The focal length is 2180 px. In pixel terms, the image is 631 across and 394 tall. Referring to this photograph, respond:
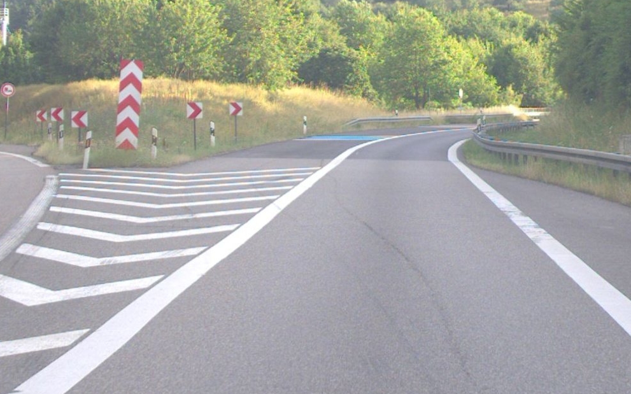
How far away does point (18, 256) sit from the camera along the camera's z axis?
23.4 meters

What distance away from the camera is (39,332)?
50.4ft

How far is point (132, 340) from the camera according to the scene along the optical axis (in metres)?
14.9

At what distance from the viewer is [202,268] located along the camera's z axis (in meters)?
21.5

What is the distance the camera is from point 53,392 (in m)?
12.1

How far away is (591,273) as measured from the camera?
2106 cm

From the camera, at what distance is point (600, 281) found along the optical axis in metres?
20.4

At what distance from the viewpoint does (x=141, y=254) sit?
78.0ft

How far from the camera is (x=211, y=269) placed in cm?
2150
